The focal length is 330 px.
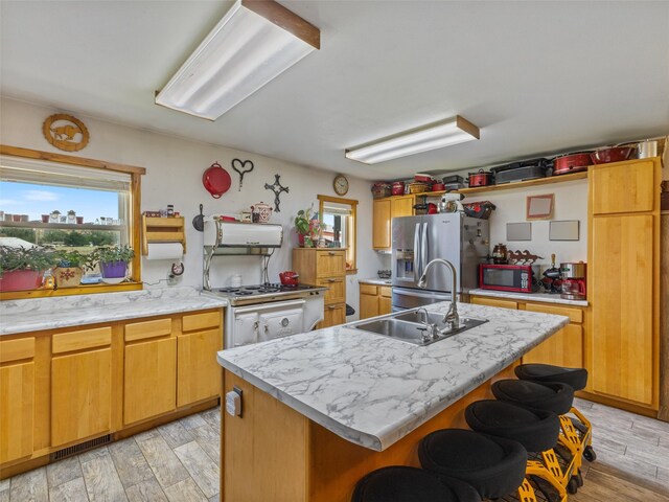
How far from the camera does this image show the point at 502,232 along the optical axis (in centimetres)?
413

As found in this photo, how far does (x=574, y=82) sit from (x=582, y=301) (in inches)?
78.3

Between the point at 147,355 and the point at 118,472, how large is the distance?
73 cm

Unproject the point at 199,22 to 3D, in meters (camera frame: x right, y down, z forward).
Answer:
(-0.64, -1.07, 1.55)

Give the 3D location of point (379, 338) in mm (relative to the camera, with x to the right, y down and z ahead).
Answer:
(240, 460, 1736)

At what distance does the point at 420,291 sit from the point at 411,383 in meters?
3.00

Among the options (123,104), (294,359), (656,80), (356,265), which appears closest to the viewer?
(294,359)

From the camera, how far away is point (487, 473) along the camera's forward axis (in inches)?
41.8

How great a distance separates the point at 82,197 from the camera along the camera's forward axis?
2.75m

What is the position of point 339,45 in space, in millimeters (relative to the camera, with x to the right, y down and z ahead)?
(24, -1064, 1706)

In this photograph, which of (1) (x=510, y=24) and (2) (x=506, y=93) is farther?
(2) (x=506, y=93)

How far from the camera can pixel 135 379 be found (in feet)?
7.88

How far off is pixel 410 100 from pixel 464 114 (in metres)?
0.53

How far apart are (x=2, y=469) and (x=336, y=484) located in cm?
222

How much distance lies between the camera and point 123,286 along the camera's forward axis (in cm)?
283

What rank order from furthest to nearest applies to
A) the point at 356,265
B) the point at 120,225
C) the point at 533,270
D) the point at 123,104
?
the point at 356,265
the point at 533,270
the point at 120,225
the point at 123,104

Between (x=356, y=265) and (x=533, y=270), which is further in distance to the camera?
(x=356, y=265)

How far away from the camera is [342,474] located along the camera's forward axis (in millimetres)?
1146

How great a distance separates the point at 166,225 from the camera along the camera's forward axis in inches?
119

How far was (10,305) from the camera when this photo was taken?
232 centimetres

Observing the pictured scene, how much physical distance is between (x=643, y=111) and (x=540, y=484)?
2.73m

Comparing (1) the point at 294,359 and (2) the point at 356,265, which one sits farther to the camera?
(2) the point at 356,265

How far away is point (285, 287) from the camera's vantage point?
3697mm
